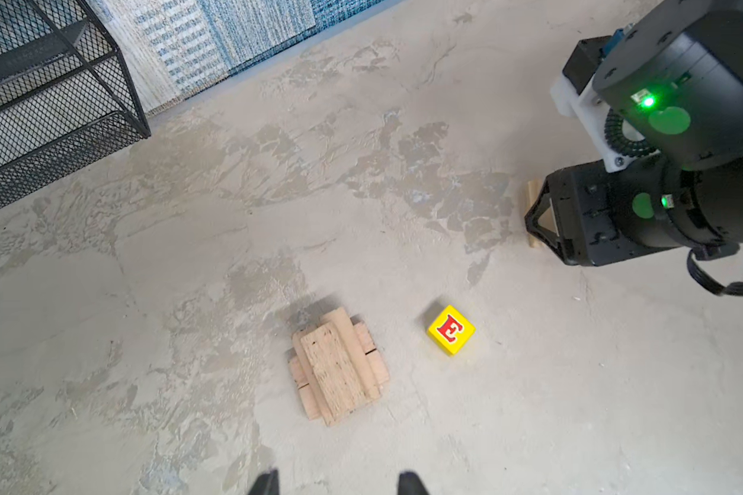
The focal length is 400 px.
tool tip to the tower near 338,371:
20.9 centimetres.
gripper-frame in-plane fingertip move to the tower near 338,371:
0.2 centimetres to the right; 13.5 centimetres down.
